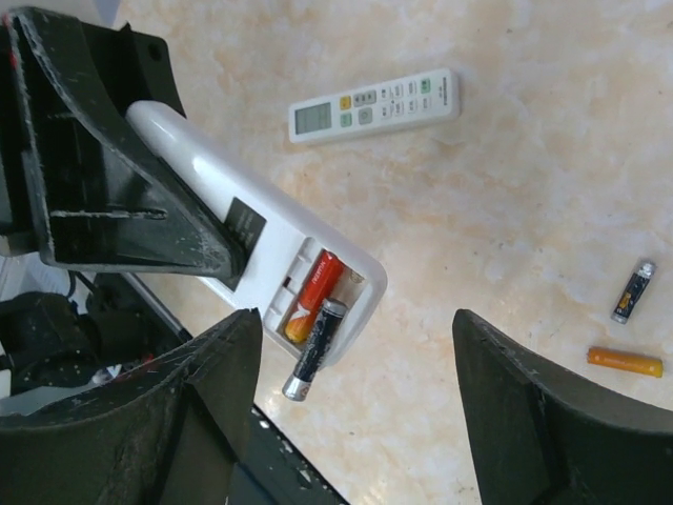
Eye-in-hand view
The range from the camera to the spot at (x=6, y=260) is 71.1 cm.
In camera coordinates, the spot at (x=333, y=129) has a depth of 38.0 cm.
distance from the spot at (x=636, y=336) to the spot at (x=655, y=190) is roughly 9.4 cm
Taking depth into account, the spot at (x=333, y=129) and the spot at (x=585, y=486) are 35.0 cm apart.
